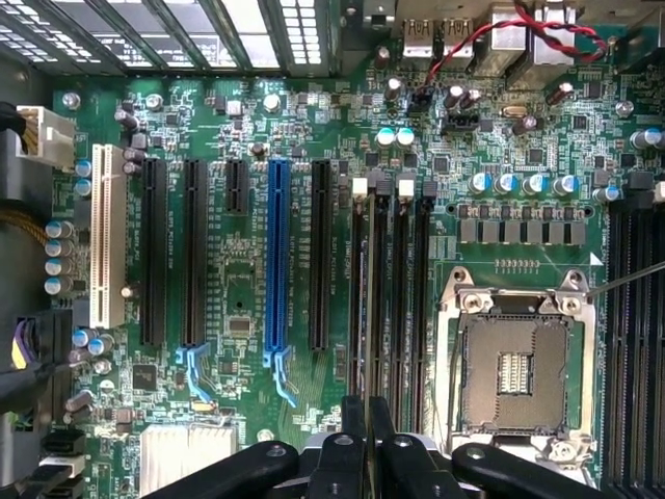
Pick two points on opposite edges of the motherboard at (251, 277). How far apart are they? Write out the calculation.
True span ≈ 27.1 cm
Endpoints: (47, 284), (604, 266)
Apparent span = √((604 − 47)² + (284 − 266)²) = 557 px
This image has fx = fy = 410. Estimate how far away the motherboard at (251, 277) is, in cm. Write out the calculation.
Depth = focal length × true span / apparent span = 410 × 27.1 / 557 = 19.9 cm
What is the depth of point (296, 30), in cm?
15.8
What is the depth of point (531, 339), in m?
0.198
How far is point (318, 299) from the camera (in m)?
0.197
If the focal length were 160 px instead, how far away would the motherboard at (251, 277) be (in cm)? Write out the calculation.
Depth = focal length × true span / apparent span = 160 × 27.1 / 557 = 7.8 cm
